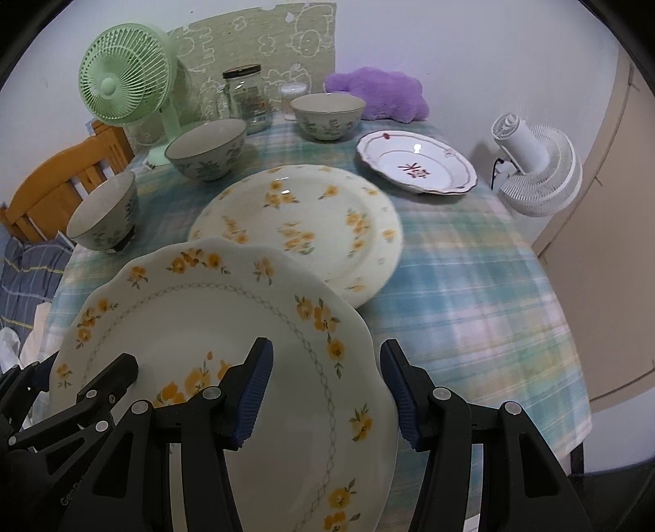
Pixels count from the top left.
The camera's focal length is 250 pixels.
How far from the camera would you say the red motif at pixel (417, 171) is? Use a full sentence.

The red motif at pixel (417, 171) sits 32.5 centimetres from the camera.

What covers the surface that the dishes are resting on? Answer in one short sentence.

A plaid cloth in blue, green and white covers the table.

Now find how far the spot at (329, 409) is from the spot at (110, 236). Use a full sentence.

The vector from the spot at (110, 236) to the spot at (329, 409) has a length of 30.7 centimetres.

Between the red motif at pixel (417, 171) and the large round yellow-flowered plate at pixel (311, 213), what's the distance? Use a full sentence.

The large round yellow-flowered plate at pixel (311, 213) lies at a distance from the red motif at pixel (417, 171) of about 18.0 centimetres.

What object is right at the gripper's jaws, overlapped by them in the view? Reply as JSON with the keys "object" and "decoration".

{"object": "plate", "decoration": "yellow flowers"}

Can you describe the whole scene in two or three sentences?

A table with a plaid cloth holds several plates and bowls, including two large white plates with yellow flowers, along with a glass jar and a fluffy purple item. A green fan stands at the back left and a white fan is on the right, with a wooden chair at the left side. Black gripper parts with dark blue tips reach in from the bottom of the view.

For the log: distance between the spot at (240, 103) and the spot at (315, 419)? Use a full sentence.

The spot at (240, 103) and the spot at (315, 419) are 48.0 centimetres apart.

